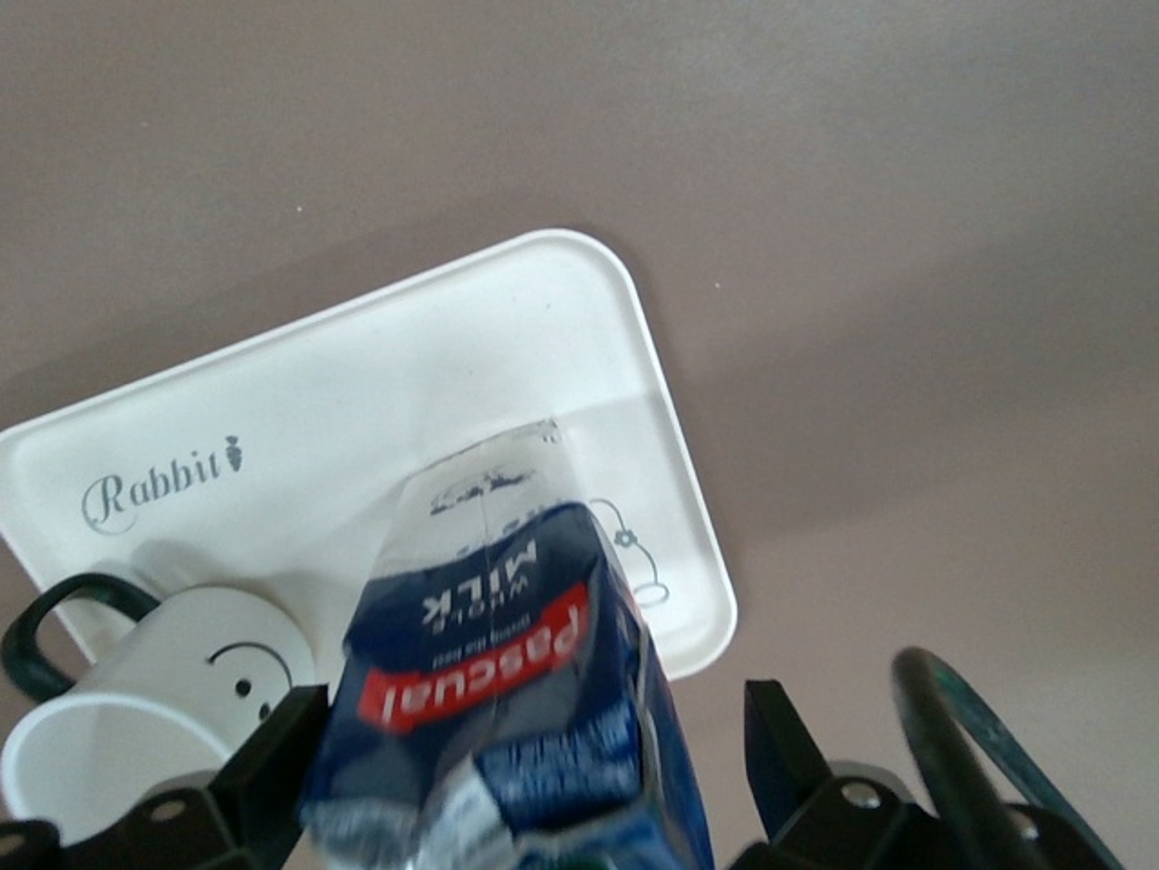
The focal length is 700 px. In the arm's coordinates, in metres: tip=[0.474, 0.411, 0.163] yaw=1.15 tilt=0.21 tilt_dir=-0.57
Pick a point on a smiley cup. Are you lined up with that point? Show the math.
Smiley cup: pixel (163, 696)
Going straight down, the gripper lands at: (565, 464)
Offset right in the image ≈ -0.149 m
Offset up in the image ≈ -0.064 m
Image right, in the arm's axes = (cos(yaw), sin(yaw)) = (cos(1.15), sin(1.15)) = (0.408, 0.913)
Image up, in the arm's axes = (-sin(yaw), cos(yaw)) = (-0.913, 0.408)
Move = offset right * image right + offset up * image up = -0.149 * (0.408, 0.913) + (-0.064) * (-0.913, 0.408) = (-0.002, -0.162) m
New position = tip + move = (0.474, 0.411) + (-0.002, -0.162) = (0.472, 0.249) m
Distance to move = sqrt((-0.002)^2 + (-0.162)^2) = 0.162 m
Lined up (within 0.02 m)? 0.162 >= 0.02, so no
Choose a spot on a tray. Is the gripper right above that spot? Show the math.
Tray: pixel (453, 383)
Going straight down, the gripper lands at: (565, 464)
Offset right in the image ≈ -0.048 m
Offset up in the image ≈ 0.034 m
Image right, in the arm's axes = (cos(yaw), sin(yaw)) = (cos(1.15), sin(1.15)) = (0.408, 0.913)
Image up, in the arm's axes = (-sin(yaw), cos(yaw)) = (-0.913, 0.408)
Move = offset right * image right + offset up * image up = -0.048 * (0.408, 0.913) + 0.034 * (-0.913, 0.408) = (-0.051, -0.030) m
New position = tip + move = (0.474, 0.411) + (-0.051, -0.030) = (0.423, 0.381) m
Distance to move = sqrt((-0.051)^2 + (-0.030)^2) = 0.059 m
Lined up (within 0.02 m)? 0.059 >= 0.02, so no
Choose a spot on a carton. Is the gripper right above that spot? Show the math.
Carton: pixel (509, 635)
Going straight down, the gripper lands at: (565, 464)
Offset right in the image ≈ -0.003 m
Offset up in the image ≈ 0.027 m (measured in the arm's xy plane; from this camera angle, the point appears below the landing spot)
Image right, in the arm's axes = (cos(yaw), sin(yaw)) = (cos(1.15), sin(1.15)) = (0.408, 0.913)
Image up, in the arm's axes = (-sin(yaw), cos(yaw)) = (-0.913, 0.408)
Move = offset right * image right + offset up * image up = -0.003 * (0.408, 0.913) + 0.027 * (-0.913, 0.408) = (-0.026, 0.008) m
New position = tip + move = (0.474, 0.411) + (-0.026, 0.008) = (0.448, 0.419) m
Distance to move = sqrt((-0.026)^2 + 0.008^2) = 0.027 m
Lined up (within 0.02 m)? 0.027 >= 0.02, so no
